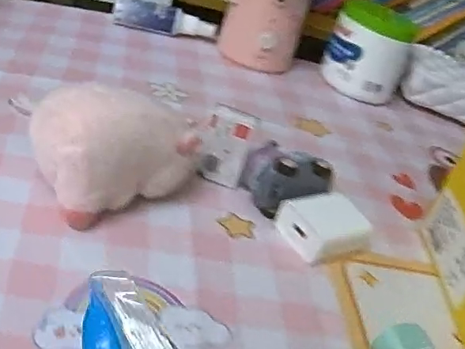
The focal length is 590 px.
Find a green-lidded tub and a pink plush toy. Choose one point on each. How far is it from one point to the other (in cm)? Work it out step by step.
Green-lidded tub: at (368, 50), depth ≈ 59.3 cm
Pink plush toy: at (111, 153), depth ≈ 34.3 cm
Offset in the image plane ≈ 31.0 cm
Depth offset = 59.3 − 34.3 = 25.0 cm
Distance = √(offset in the image plane² + depth offset²) = √(31.0² + 25.0²) = 39.8 cm
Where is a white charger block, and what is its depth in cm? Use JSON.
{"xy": [323, 228], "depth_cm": 38.3}
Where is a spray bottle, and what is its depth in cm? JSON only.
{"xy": [163, 16], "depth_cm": 63.3}
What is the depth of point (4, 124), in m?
0.440
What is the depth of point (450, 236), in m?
0.405
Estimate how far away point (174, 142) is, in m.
0.370
